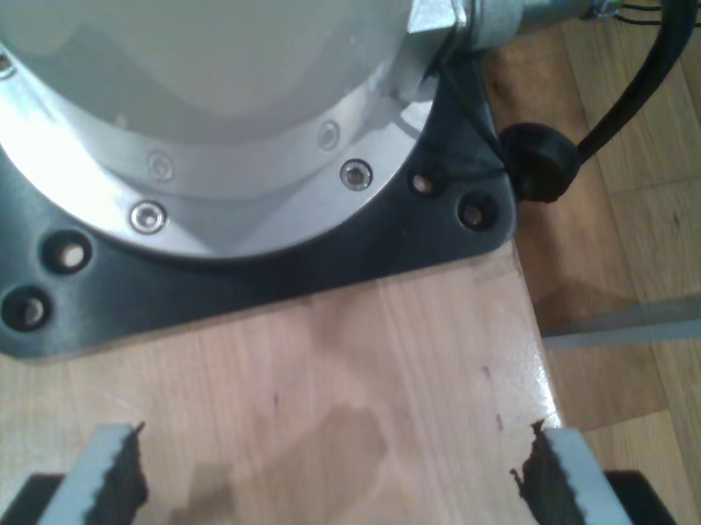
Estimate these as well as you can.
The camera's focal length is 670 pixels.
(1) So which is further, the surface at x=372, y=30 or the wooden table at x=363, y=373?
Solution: The wooden table at x=363, y=373
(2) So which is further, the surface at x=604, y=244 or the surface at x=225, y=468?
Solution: The surface at x=604, y=244
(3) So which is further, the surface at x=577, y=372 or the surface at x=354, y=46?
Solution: The surface at x=577, y=372
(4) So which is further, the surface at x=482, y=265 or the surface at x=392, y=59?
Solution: The surface at x=482, y=265
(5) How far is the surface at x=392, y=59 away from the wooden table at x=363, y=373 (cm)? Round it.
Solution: 8 centimeters
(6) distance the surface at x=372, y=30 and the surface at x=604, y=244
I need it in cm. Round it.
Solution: 99 centimeters
